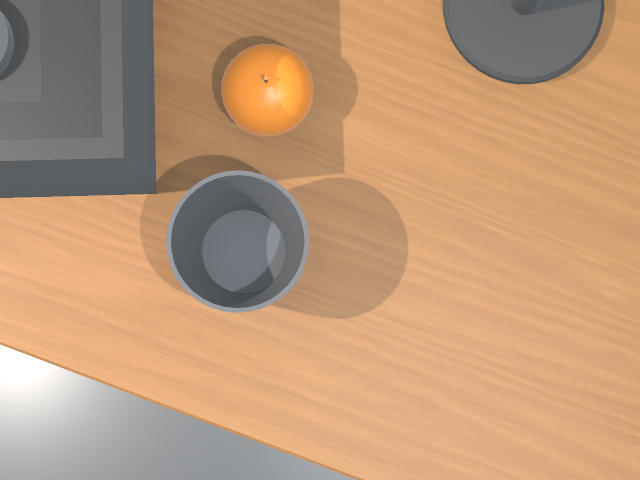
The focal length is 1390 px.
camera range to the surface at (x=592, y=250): 38.3 inches
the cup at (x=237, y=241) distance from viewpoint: 38.1 inches
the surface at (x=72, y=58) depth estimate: 38.6 inches
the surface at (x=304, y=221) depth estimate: 35.0 inches
